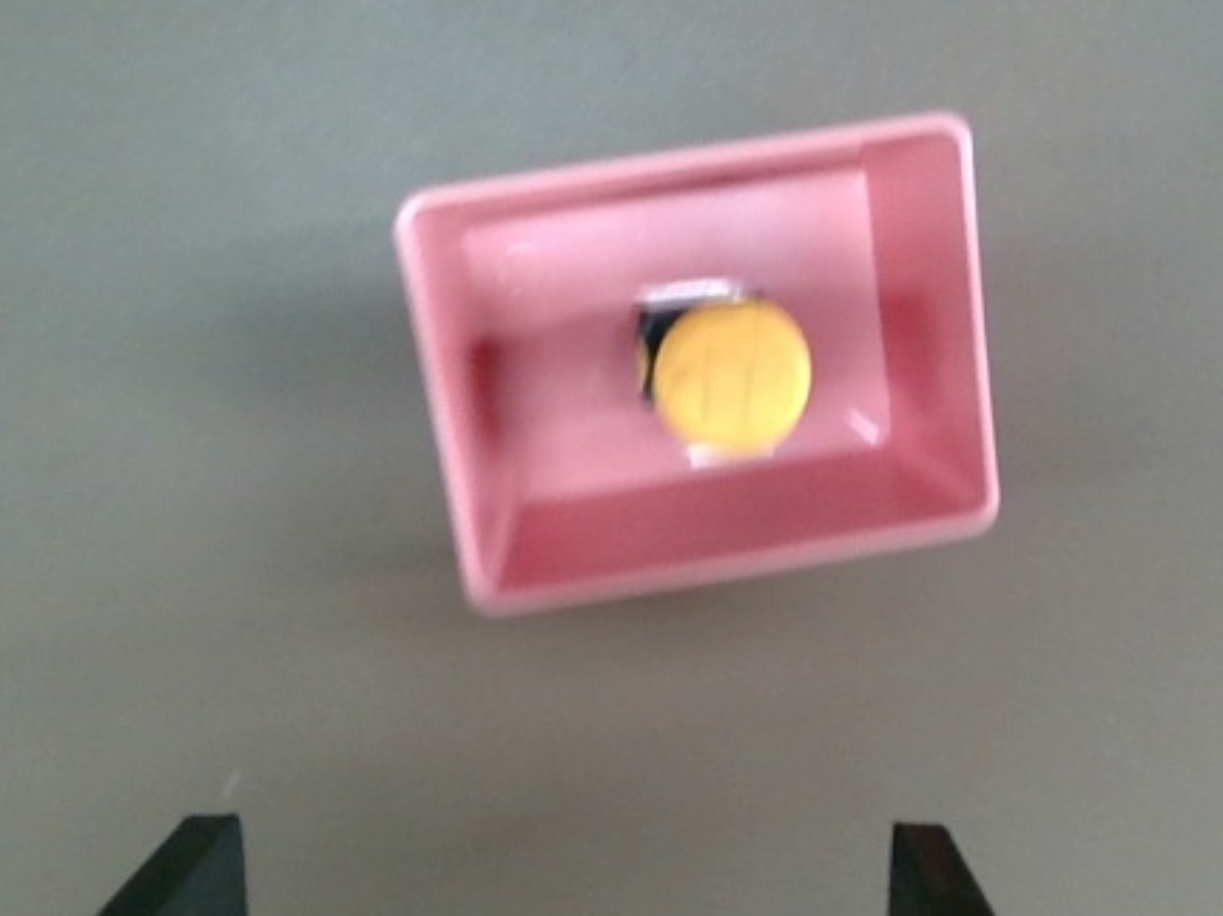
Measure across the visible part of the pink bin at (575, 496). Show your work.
True size ≈ 14.6 cm
Edge pixels: (431, 407), (982, 319)
Size in the image = √((982 - 431)² + (407 - 319)²) = 558 px
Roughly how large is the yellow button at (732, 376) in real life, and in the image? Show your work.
True size ≈ 3.9 cm
Edge pixels: (652, 376), (809, 376)
Size in the image = 809 - 652 = 157 px
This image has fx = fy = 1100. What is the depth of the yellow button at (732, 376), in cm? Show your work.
Depth = focal length · true size / size in the image = 1100 · 3.9 / 157 = 27.3 cm
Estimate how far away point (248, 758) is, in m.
0.36
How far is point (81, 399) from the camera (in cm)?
33.6
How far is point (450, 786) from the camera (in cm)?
37.3
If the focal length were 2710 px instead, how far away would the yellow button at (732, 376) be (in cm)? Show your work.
Depth = focal length · true size / size in the image = 2710 · 3.9 / 157 = 67.3 cm
